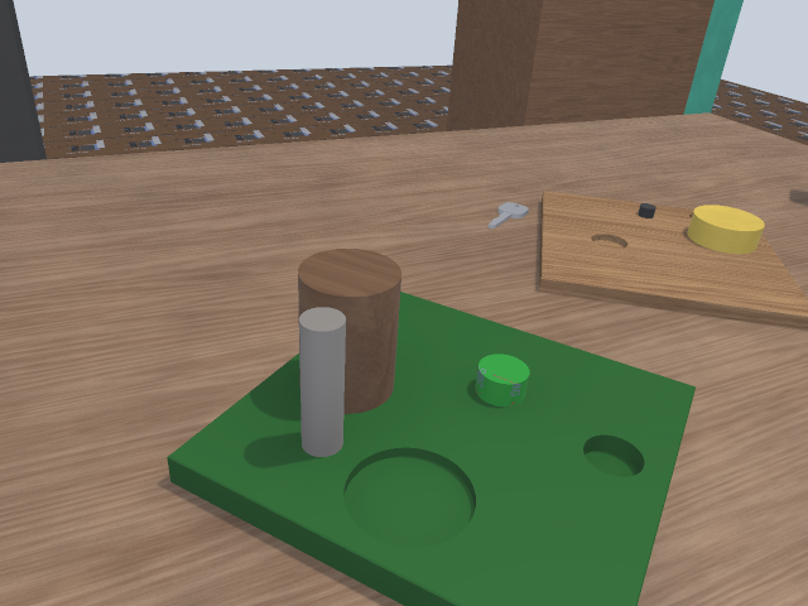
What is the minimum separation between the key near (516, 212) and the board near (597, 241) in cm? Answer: 0.9
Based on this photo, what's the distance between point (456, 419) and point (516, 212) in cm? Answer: 24.9
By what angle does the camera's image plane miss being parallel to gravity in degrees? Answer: 30
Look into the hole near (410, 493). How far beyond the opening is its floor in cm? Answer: 0.4
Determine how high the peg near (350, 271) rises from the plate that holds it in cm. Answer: 5.3
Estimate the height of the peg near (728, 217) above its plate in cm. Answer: 1.6
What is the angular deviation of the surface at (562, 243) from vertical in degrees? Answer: 90
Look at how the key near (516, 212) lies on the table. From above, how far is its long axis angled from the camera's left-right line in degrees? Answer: 57
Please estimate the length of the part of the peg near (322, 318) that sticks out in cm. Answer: 5.4
